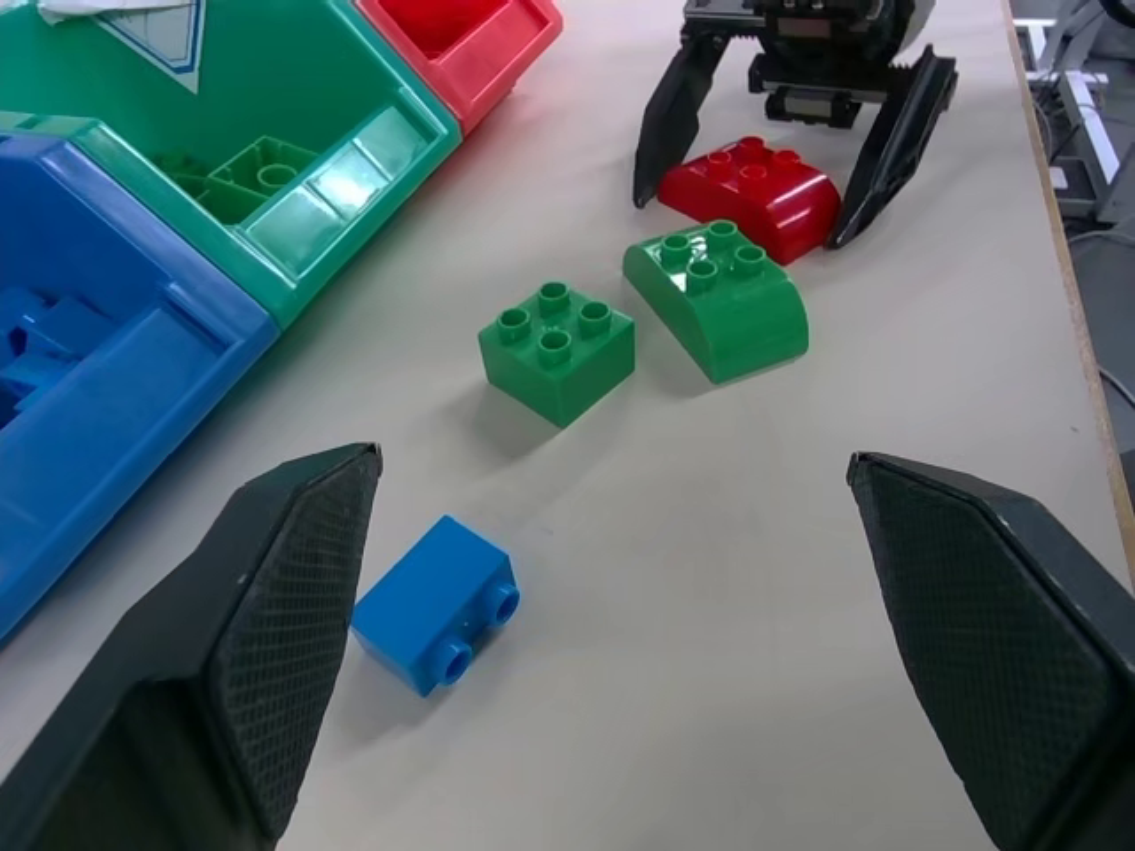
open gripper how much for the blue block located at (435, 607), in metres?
Approximately 0.03 metres
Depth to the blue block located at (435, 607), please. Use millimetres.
Approximately 142 millimetres
